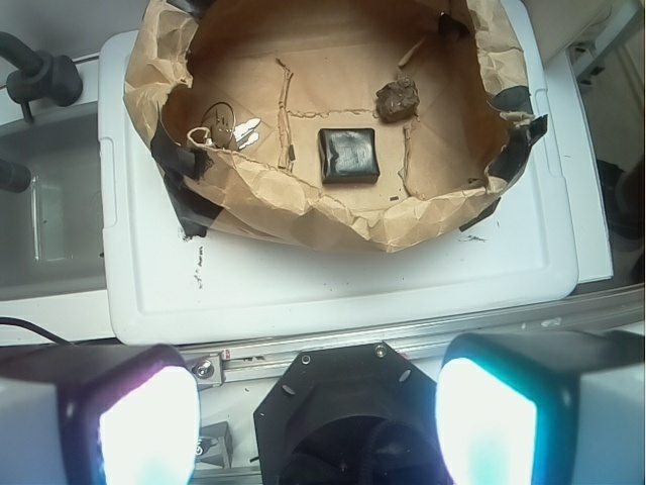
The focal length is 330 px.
How far is the spot at pixel (367, 208) from me, looking through this camera? Answer in a sentence.
Answer:
The camera is 292 millimeters from the spot at pixel (367, 208).
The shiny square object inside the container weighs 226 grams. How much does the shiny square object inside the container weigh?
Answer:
226 grams
Tell me the distance from the viewpoint to the small shiny black box at (348, 156). Tell me briefly.
Answer:
Around 280 millimeters.
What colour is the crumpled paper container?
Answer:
Light brown
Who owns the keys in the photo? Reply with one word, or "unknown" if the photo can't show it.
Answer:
Unknown
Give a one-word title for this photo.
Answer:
Workspace
